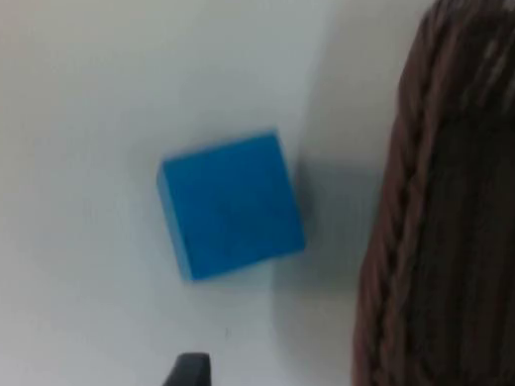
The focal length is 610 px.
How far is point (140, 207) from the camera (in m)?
0.29
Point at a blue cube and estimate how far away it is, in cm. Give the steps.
Pixel: (230, 205)
Edge pixels: (214, 145), (246, 266)
Apparent size = √((246 − 214)² + (266 − 145)²) = 125 px
True size ≈ 5.0 cm
Distance = focal length × true size / apparent size = 610 × 5.0 / 125 = 24.4 cm
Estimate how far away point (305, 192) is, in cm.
30.0
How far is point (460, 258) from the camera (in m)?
0.30
